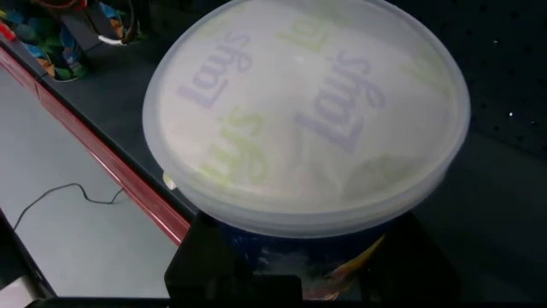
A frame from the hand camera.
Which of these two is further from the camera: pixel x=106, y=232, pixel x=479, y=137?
Pixel x=106, y=232.
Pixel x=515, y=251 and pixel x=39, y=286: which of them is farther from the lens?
Pixel x=39, y=286.
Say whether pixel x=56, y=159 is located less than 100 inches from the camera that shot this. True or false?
True.
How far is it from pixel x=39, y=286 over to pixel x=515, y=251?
25.3 inches.
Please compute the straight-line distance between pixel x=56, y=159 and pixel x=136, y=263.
33.5 inches.
